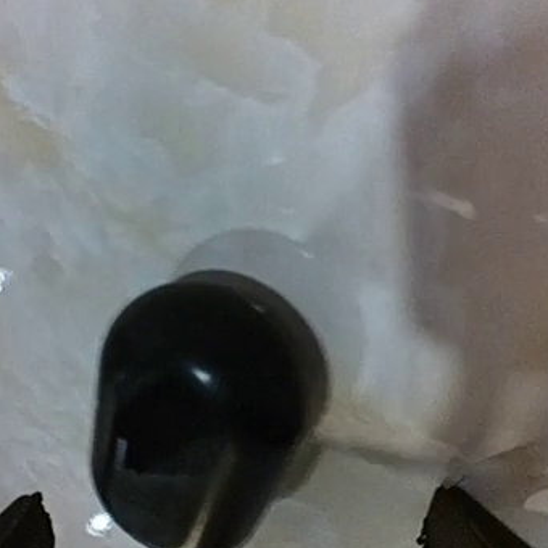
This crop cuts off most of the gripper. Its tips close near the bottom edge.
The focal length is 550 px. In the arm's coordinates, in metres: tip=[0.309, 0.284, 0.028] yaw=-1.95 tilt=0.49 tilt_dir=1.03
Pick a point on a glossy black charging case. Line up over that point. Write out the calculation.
Glossy black charging case: pixel (207, 406)
Going straight down, the gripper lands at: (239, 525)
Gap right in the picture ≈ -0.003 m
Gap up in the picture ≈ 0.030 m
Picture right, in the arm's axes = (cos(yaw), sin(yaw)) = (cos(-1.95), sin(-1.95)) = (-0.370, -0.929)
Picture up, in the arm's axes = (-sin(yaw), cos(yaw)) = (0.929, -0.370)
Move = gap right * picture right + gap up * picture up = -0.003 * (-0.370, -0.929) + 0.030 * (0.929, -0.370) = (0.029, -0.008) m
New position = tip + move = (0.309, 0.284) + (0.029, -0.008) = (0.338, 0.276) m
Length of the move = sqrt(0.029^2 + (-0.008)^2) = 0.030 m
Lined up to begin with (within 0.02 m)? 0.030 >= 0.02, so no
